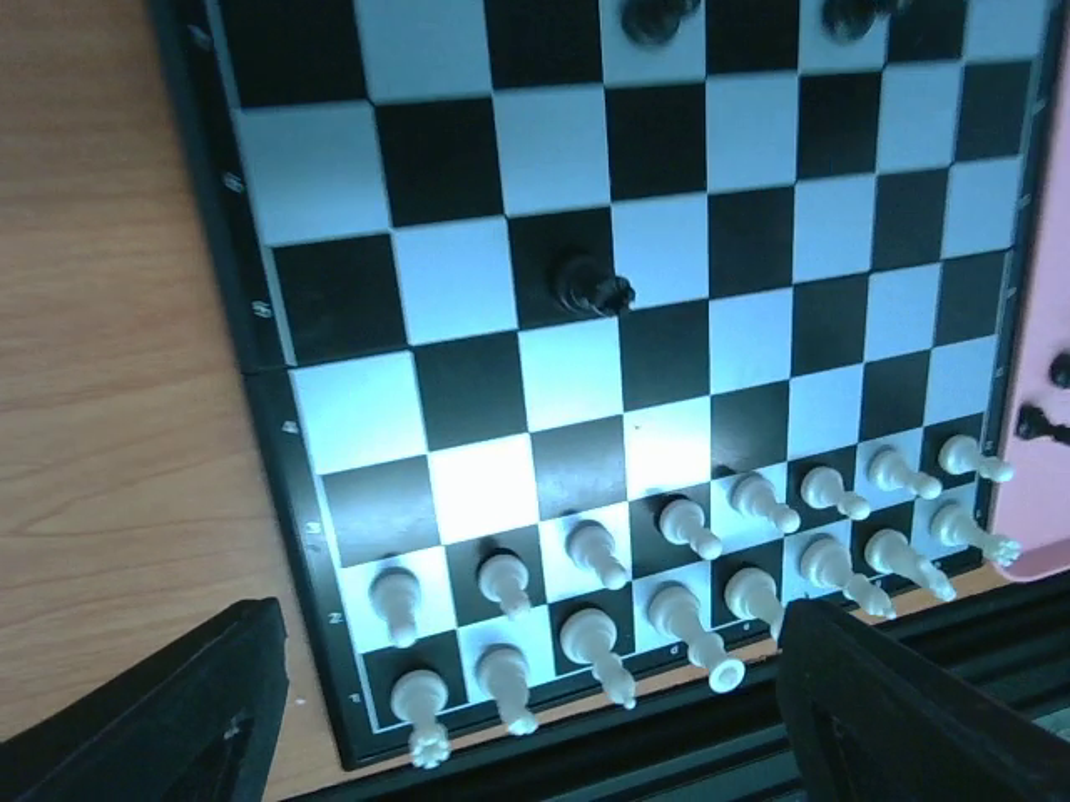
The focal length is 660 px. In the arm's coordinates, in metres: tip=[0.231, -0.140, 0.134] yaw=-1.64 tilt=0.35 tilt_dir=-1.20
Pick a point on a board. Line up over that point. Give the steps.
Board: at (808, 204)
Going straight down, the gripper lands at: (420, 424)
Offset right in the picture ≈ 0.127 m
Offset up in the picture ≈ 0.062 m
Picture right, in the arm's axes = (cos(yaw), sin(yaw)) = (cos(-1.64), sin(-1.64)) = (-0.069, -0.998)
Picture up, in the arm's axes = (-sin(yaw), cos(yaw)) = (0.998, -0.069)
Move = offset right × picture right + offset up × picture up = 0.127 × (-0.069, -0.998) + 0.062 × (0.998, -0.069) = (0.053, -0.131) m
Target = tip + move = (0.231, -0.140) + (0.053, -0.131) = (0.284, -0.271) m
Length of the move = √(0.053² + (-0.131)²) = 0.141 m
Lined up before moving (within 0.02 m)? 0.141 ≥ 0.02, so no
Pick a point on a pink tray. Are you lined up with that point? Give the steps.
Pink tray: at (1030, 513)
Going straight down, the gripper lands at: (420, 424)
Offset right in the picture ≈ 0.289 m
Offset up in the picture ≈ -0.078 m
Picture right, in the arm's axes = (cos(yaw), sin(yaw)) = (cos(-1.64), sin(-1.64)) = (-0.069, -0.998)
Picture up, in the arm's axes = (-sin(yaw), cos(yaw)) = (0.998, -0.069)
Move = offset right × picture right + offset up × picture up = 0.289 × (-0.069, -0.998) + (-0.078) × (0.998, -0.069) = (-0.098, -0.283) m
Target = tip + move = (0.231, -0.140) + (-0.098, -0.283) = (0.133, -0.423) m
Length of the move = √((-0.098)² + (-0.283)²) = 0.299 m
Lined up (within 0.02 m)? 0.299 ≥ 0.02, so no
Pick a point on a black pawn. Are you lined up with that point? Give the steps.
Black pawn: at (589, 288)
Going straight down, the gripper lands at: (420, 424)
Offset right in the picture ≈ 0.046 m
Offset up in the picture ≈ 0.039 m
Picture right, in the arm's axes = (cos(yaw), sin(yaw)) = (cos(-1.64), sin(-1.64)) = (-0.069, -0.998)
Picture up, in the arm's axes = (-sin(yaw), cos(yaw)) = (0.998, -0.069)
Move = offset right × picture right + offset up × picture up = 0.046 × (-0.069, -0.998) + 0.039 × (0.998, -0.069) = (0.036, -0.049) m
Target = tip + move = (0.231, -0.140) + (0.036, -0.049) = (0.267, -0.189) m
Length of the move = √(0.036² + (-0.049)²) = 0.061 m
Lined up (within 0.02 m)? 0.061 ≥ 0.02, so no
